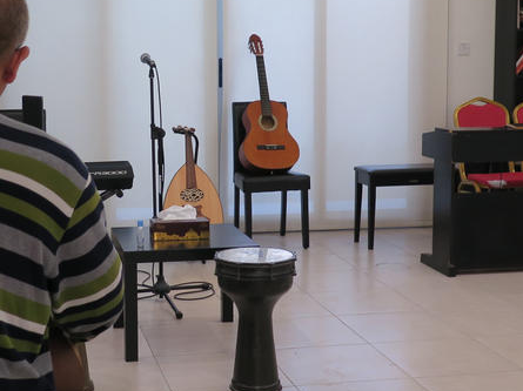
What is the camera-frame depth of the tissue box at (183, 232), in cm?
405.1
